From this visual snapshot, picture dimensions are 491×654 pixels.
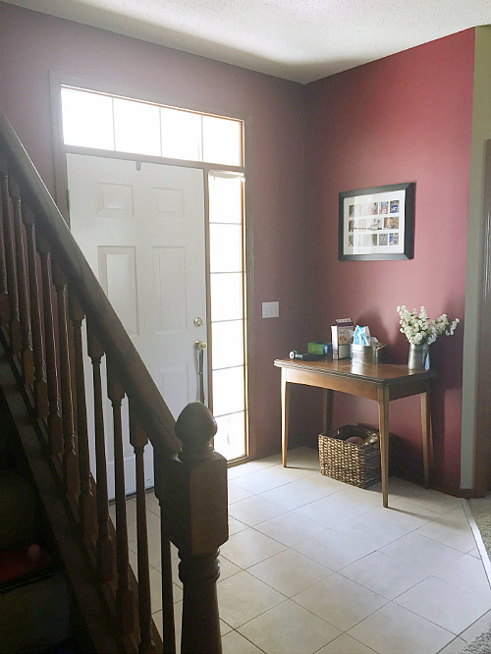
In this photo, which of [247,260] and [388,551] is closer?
[388,551]

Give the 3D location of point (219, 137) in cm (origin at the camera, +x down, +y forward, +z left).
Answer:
(-129, 379, 18)

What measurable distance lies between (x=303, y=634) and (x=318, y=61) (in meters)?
3.36

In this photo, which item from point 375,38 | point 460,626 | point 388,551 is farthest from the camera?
point 375,38

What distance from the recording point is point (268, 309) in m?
4.12

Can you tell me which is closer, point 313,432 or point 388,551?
point 388,551

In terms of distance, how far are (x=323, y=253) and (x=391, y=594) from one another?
2472 millimetres

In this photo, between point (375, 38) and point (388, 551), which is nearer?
point (388, 551)

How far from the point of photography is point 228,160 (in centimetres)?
385

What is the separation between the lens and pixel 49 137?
9.80ft

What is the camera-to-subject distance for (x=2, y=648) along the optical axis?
1.36 m

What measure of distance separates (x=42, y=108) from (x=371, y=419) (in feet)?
9.42

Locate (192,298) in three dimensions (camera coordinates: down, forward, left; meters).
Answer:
(-0.19, 3.68, 0.35)

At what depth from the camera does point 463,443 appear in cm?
338

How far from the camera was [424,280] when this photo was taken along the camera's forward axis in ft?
11.6

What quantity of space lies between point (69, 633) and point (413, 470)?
107 inches

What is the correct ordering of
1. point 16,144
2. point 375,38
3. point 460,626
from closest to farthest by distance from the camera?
point 16,144 < point 460,626 < point 375,38

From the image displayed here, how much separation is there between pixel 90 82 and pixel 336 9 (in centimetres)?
139

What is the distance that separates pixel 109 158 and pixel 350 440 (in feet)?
7.75

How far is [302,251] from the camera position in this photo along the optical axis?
14.2 ft

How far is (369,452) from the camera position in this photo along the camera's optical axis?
359 centimetres

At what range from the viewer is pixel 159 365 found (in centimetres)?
355

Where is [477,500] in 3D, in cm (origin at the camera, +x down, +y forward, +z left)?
(105, 335, -141)
